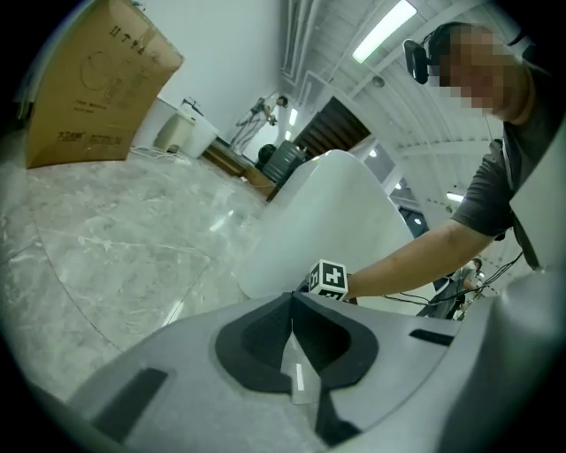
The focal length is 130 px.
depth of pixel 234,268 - 20.2 inches
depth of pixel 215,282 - 15.5 inches
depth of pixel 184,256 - 15.0 inches
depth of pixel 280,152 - 95.7 inches
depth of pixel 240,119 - 98.3 inches
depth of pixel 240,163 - 88.9 inches
